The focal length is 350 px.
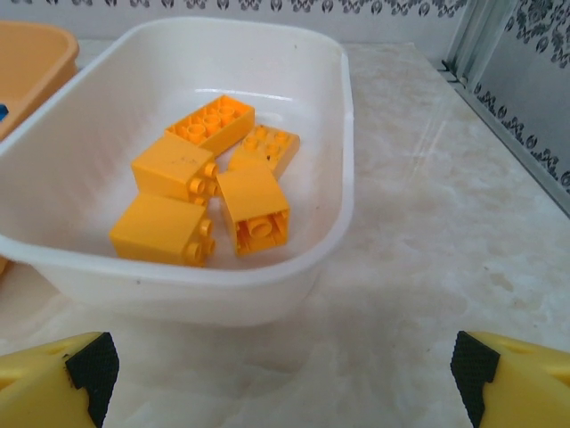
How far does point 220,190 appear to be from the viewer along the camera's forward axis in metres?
0.198

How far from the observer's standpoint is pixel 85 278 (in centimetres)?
13.6

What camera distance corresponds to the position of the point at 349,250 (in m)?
0.215

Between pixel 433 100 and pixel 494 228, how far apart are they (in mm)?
171

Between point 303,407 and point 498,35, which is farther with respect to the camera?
point 498,35

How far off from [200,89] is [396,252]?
0.715 ft

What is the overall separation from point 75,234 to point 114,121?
8.3 cm

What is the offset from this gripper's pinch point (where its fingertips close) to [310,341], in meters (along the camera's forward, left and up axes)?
(0.082, -0.012, -0.026)

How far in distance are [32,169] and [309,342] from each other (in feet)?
0.533

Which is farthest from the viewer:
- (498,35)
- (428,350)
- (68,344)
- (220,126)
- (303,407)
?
(498,35)

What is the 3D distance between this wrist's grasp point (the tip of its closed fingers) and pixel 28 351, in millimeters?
60

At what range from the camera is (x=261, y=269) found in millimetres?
123

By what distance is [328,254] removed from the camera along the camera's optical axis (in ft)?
0.434

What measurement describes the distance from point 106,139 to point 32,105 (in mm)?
45

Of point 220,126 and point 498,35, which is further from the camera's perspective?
point 498,35

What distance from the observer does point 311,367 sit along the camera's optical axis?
6.54 inches

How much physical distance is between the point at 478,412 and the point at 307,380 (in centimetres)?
9.1

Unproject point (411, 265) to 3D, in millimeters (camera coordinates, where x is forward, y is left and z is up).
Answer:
(211, -76, -29)

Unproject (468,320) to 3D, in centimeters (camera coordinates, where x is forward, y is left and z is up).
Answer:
(18.9, -10.0, -5.6)

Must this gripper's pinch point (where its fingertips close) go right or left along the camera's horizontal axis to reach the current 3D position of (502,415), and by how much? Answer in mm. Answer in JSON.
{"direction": "right", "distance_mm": 47}

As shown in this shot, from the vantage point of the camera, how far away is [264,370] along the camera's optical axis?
6.46 inches

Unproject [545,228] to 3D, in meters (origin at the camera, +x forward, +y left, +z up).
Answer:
(0.240, -0.181, -0.008)

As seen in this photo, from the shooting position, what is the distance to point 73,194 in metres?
0.203

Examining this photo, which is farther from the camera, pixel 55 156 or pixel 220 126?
pixel 220 126

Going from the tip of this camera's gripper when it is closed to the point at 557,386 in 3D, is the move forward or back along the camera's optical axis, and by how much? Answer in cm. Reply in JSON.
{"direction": "back", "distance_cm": 3.1}

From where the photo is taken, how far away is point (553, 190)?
32.6 cm

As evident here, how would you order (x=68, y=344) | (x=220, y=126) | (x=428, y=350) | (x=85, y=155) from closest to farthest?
(x=68, y=344)
(x=428, y=350)
(x=85, y=155)
(x=220, y=126)
